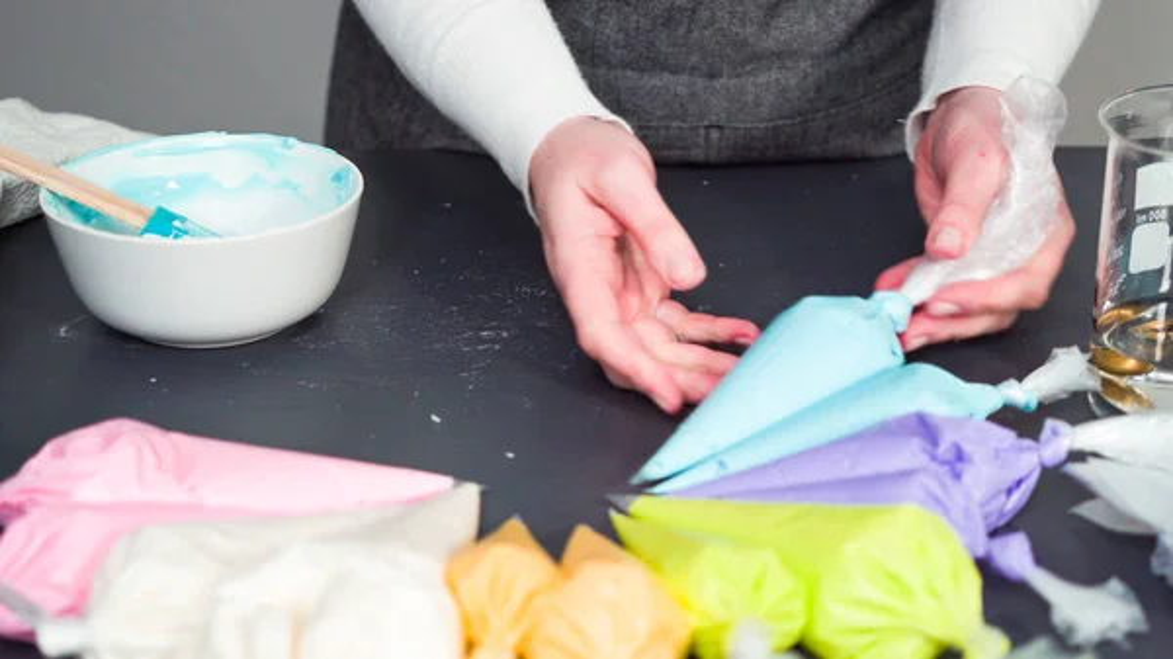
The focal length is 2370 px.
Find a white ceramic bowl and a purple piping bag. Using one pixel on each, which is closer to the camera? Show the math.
White ceramic bowl: at (210, 274), depth ≈ 121.7 cm
Purple piping bag: at (947, 489), depth ≈ 108.1 cm
Comparison: 108.1 < 121.7
Closer: purple piping bag
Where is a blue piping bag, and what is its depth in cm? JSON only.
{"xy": [886, 407], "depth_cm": 115.4}
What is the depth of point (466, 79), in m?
1.359
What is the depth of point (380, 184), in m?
1.469
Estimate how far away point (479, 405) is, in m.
1.199
